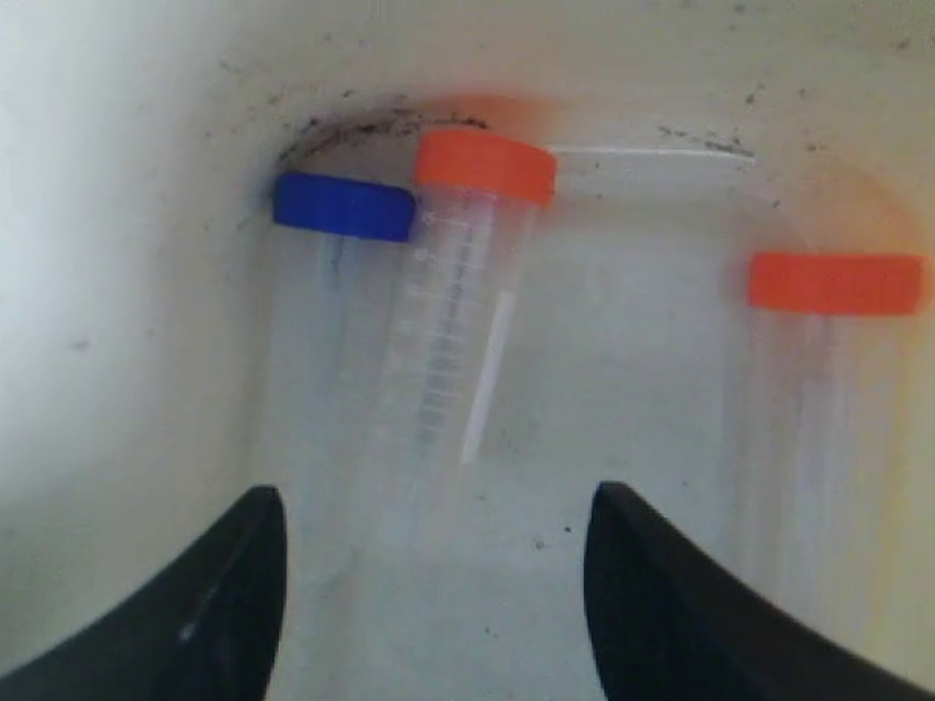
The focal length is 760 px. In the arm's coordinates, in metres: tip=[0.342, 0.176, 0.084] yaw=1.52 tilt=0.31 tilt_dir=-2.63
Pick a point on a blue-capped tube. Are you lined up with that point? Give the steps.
Blue-capped tube: pixel (342, 205)
Going straight down, the gripper lands at: (485, 424)
Error right in the image ≈ -0.034 m
Error up in the image ≈ 0.056 m
Image right, in the arm's axes = (cos(yaw), sin(yaw)) = (cos(1.52), sin(1.52)) = (0.051, 0.999)
Image up, in the arm's axes = (-sin(yaw), cos(yaw)) = (-0.999, 0.051)
Move = error right · image right + error up · image up = -0.034 · (0.051, 0.999) + 0.056 · (-0.999, 0.051) = (-0.058, -0.031) m
New position = tip + move = (0.342, 0.176) + (-0.058, -0.031) = (0.284, 0.145) m
Length of the move = √((-0.058)² + (-0.031)²) = 0.066 m
Lined up (within 0.02 m)? 0.066 ≥ 0.02, so no
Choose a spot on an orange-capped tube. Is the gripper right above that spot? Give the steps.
Orange-capped tube: pixel (458, 308)
Going straight down, the gripper lands at: (485, 424)
Error right in the image ≈ -0.008 m
Error up in the image ≈ 0.031 m
Image right, in the arm's axes = (cos(yaw), sin(yaw)) = (cos(1.52), sin(1.52)) = (0.051, 0.999)
Image up, in the arm's axes = (-sin(yaw), cos(yaw)) = (-0.999, 0.051)
Move = error right · image right + error up · image up = -0.008 · (0.051, 0.999) + 0.031 · (-0.999, 0.051) = (-0.031, -0.006) m
New position = tip + move = (0.342, 0.176) + (-0.031, -0.006) = (0.311, 0.170) m
Length of the move = √((-0.031)² + (-0.006)²) = 0.032 m
Lined up (within 0.02 m)? 0.032 ≥ 0.02, so no
